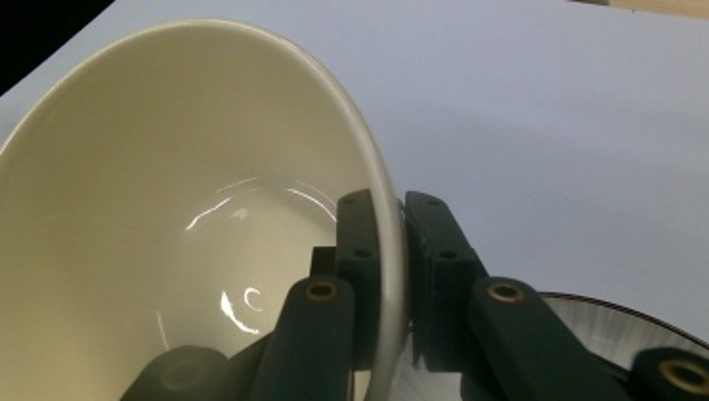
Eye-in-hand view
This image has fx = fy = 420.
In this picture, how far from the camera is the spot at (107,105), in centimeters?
12.3 centimeters
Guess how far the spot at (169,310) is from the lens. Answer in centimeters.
14.4 centimeters
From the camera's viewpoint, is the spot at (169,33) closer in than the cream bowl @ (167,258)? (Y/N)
Y
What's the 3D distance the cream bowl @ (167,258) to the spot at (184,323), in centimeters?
2.5 centimeters
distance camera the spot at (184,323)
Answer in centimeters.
14.0 centimeters
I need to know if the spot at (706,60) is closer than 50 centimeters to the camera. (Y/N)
Y
